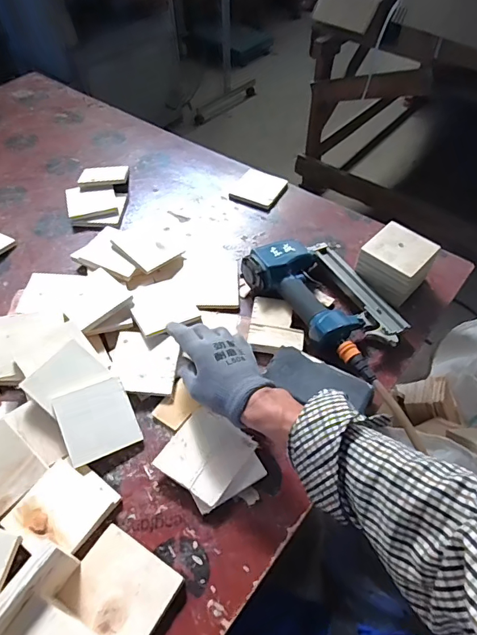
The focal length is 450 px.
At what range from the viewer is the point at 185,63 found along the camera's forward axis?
6.218 feet

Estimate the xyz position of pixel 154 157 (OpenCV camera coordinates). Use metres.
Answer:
(-0.177, -0.338, 0.945)

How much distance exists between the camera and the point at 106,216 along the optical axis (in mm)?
831

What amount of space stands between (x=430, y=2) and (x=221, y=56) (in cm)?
110.7

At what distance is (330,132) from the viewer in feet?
5.662

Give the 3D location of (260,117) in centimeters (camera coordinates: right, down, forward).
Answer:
(9.9, -88.5, 198.6)

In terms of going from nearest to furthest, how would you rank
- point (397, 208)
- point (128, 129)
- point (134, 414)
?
point (134, 414) < point (128, 129) < point (397, 208)

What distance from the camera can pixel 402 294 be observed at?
2.225 ft

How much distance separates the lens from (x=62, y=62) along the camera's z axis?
1.676 meters

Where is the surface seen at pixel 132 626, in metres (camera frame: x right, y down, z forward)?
(-0.106, 0.307, 0.447)

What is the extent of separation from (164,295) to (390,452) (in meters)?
0.410

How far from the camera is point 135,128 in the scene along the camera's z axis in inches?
39.83

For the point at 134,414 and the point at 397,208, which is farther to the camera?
the point at 397,208

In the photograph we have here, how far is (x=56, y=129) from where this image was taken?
3.342ft

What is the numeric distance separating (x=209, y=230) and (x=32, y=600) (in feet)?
1.936

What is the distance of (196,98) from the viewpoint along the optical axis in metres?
2.015

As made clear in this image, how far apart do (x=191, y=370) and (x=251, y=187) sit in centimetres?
47.5

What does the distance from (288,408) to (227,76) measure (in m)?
2.018

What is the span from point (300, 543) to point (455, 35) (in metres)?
1.314

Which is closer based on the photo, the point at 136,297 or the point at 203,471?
the point at 203,471

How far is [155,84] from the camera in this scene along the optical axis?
182.7 centimetres

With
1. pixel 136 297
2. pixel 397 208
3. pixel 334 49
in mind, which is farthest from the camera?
pixel 397 208

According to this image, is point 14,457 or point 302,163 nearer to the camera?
point 14,457
